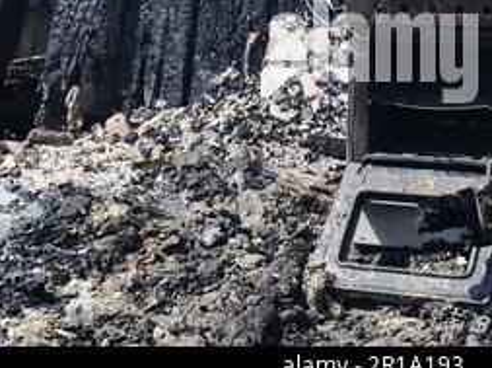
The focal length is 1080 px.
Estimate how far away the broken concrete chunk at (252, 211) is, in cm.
512.9
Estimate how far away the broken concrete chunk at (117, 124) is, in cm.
661.3
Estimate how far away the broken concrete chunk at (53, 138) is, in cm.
661.3
